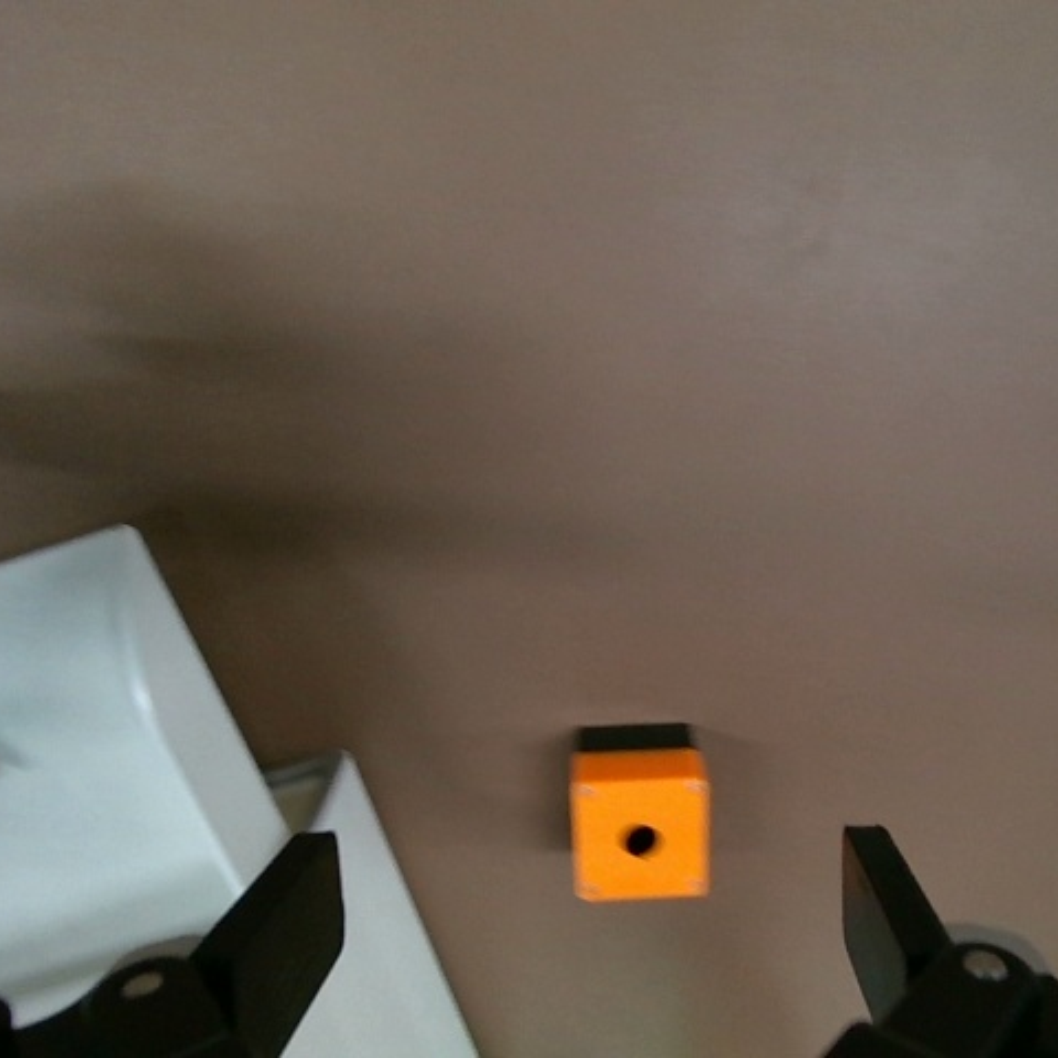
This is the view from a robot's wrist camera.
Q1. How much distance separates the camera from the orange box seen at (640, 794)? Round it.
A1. 47 cm

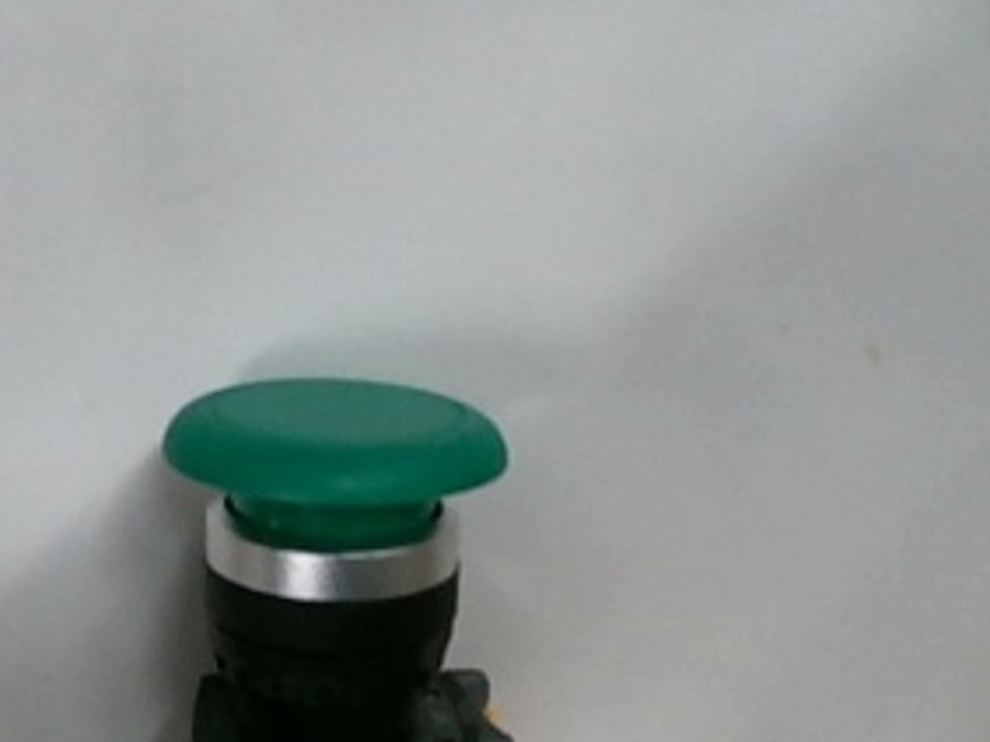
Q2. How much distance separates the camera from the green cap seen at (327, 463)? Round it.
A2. 15 cm

